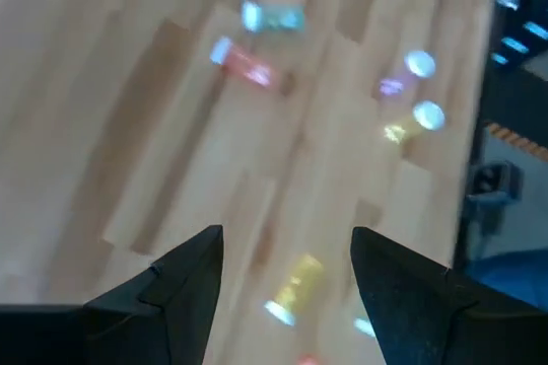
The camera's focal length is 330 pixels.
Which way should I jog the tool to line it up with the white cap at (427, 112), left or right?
Right, that's it.

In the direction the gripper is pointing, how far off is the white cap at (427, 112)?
The white cap at (427, 112) is 25.1 cm ahead.

